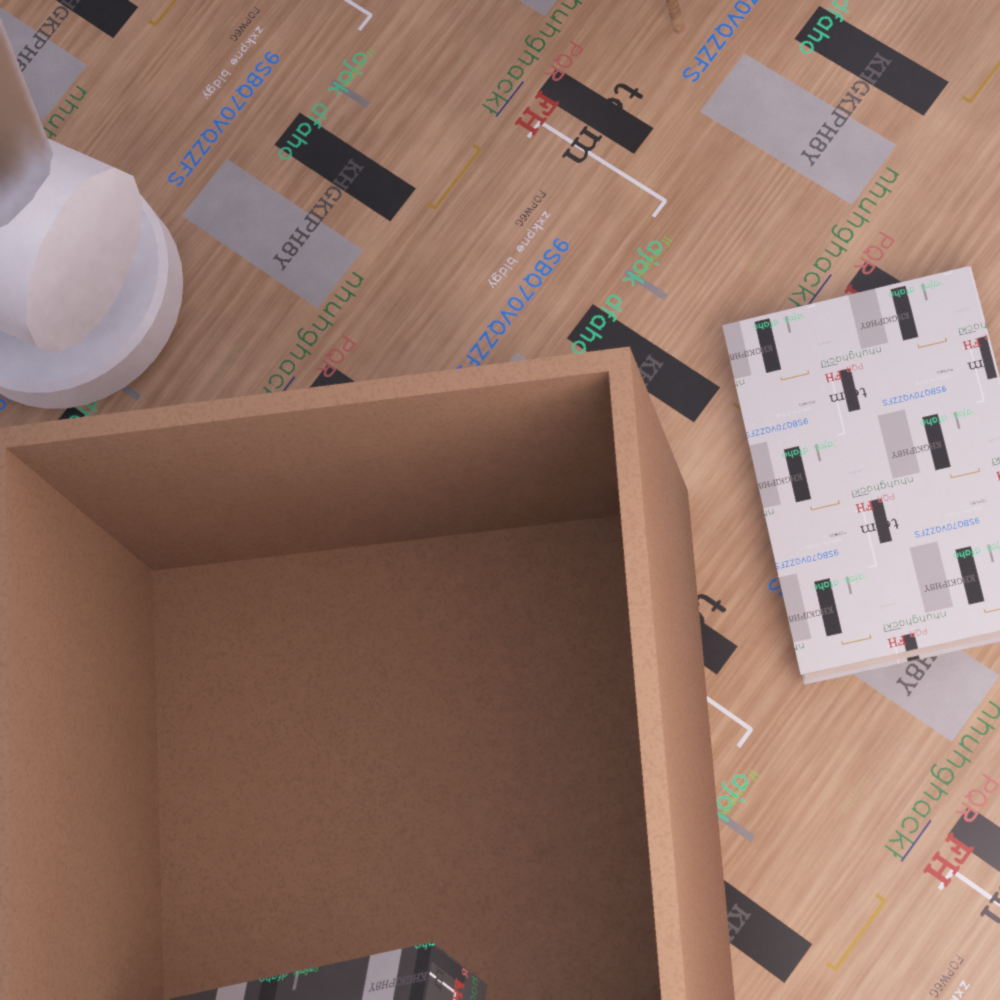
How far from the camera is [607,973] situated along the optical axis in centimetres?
129.3

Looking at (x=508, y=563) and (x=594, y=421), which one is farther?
(x=508, y=563)

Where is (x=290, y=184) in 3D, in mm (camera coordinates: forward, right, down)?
(1454, -117, -176)

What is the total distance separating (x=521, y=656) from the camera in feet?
4.423

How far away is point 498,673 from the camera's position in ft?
4.422

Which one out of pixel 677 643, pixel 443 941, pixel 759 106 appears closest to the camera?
pixel 677 643

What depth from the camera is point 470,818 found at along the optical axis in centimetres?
132.9

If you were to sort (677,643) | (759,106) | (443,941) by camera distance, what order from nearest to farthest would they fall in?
1. (677,643)
2. (443,941)
3. (759,106)

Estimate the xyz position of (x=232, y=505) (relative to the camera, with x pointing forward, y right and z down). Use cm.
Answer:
(130.0, -13.3, 0.3)

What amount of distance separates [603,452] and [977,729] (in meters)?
0.235

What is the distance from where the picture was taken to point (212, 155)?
4.818ft

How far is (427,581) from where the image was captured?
1.369 m

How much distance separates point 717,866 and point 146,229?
0.467 m

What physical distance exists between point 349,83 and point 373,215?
83mm

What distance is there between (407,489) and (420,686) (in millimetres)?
118

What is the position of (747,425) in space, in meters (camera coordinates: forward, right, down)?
(1.340, 0.127, -0.038)

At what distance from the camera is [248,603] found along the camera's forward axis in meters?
1.384

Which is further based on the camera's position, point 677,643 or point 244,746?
point 244,746

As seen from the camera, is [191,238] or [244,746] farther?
[191,238]

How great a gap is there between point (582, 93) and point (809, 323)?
19.6 cm

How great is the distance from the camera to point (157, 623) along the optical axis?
1.391 meters

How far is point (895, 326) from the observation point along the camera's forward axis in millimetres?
1340

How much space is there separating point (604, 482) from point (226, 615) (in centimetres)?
22.4
